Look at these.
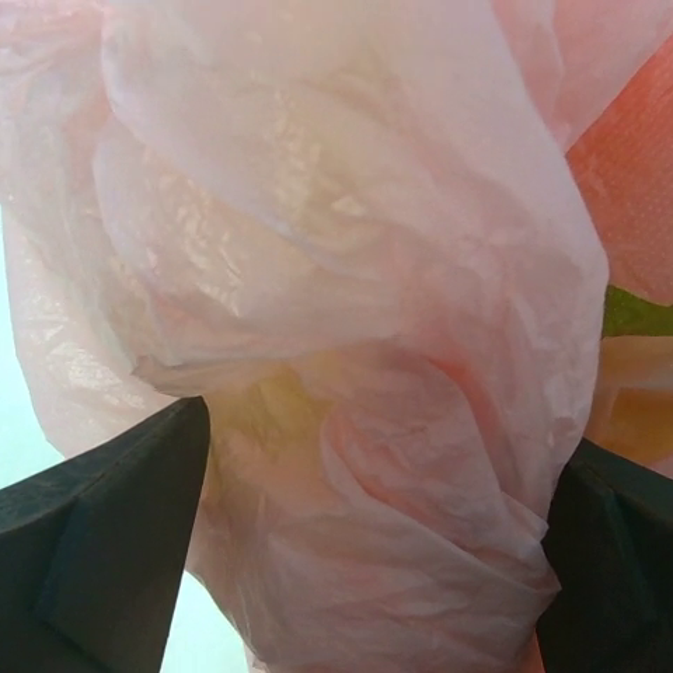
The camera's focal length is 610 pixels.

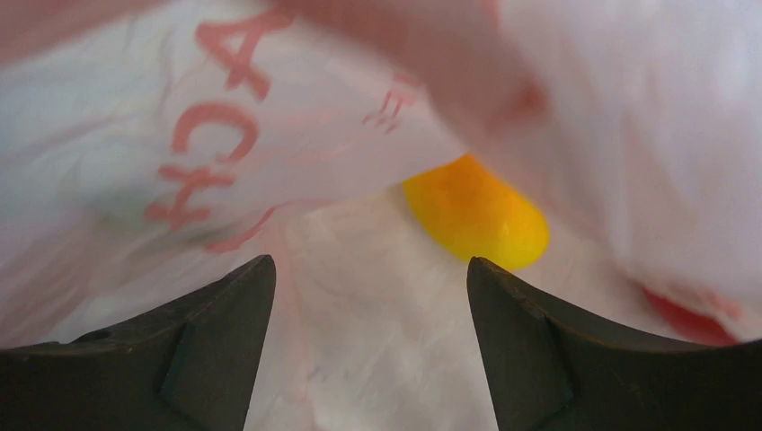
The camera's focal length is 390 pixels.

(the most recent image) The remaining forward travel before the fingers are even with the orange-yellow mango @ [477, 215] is 0.04 m.
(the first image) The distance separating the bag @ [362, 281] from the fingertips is 0.06 m.
